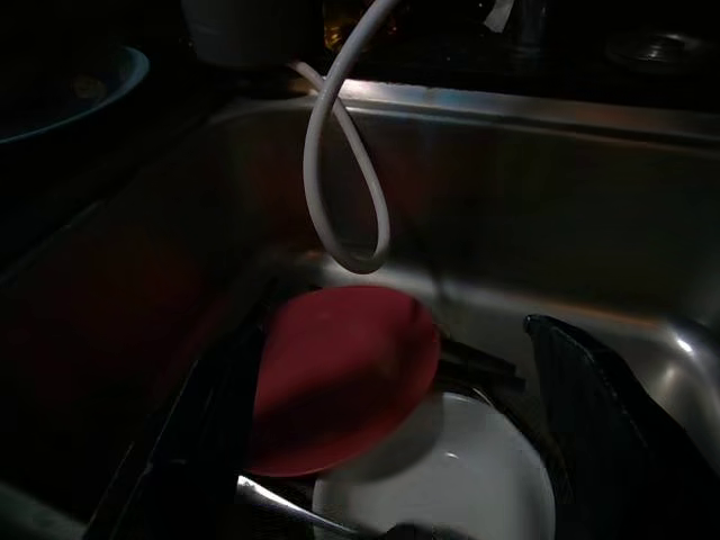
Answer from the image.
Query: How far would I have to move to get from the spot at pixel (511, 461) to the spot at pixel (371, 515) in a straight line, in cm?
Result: 10.1 cm
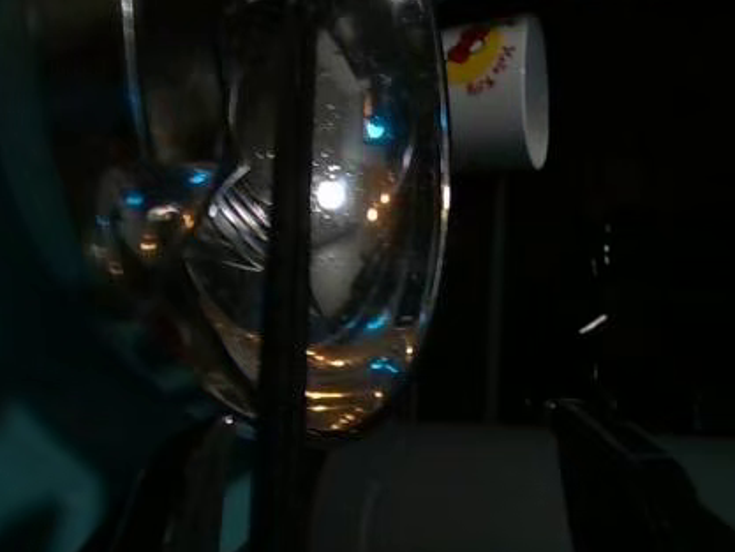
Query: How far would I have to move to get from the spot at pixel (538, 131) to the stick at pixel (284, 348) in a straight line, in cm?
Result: 32.7 cm
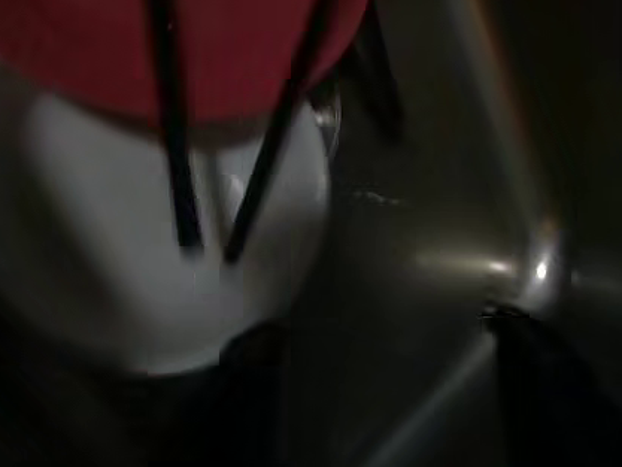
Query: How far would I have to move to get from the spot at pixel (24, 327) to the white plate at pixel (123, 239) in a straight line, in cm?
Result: 4.6 cm
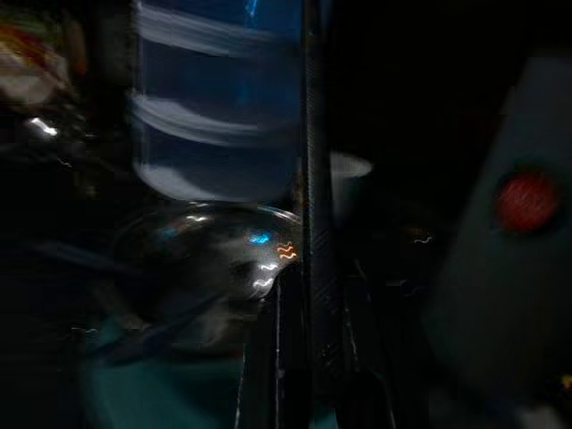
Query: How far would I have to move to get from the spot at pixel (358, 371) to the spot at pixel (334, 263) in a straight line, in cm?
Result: 2.5 cm
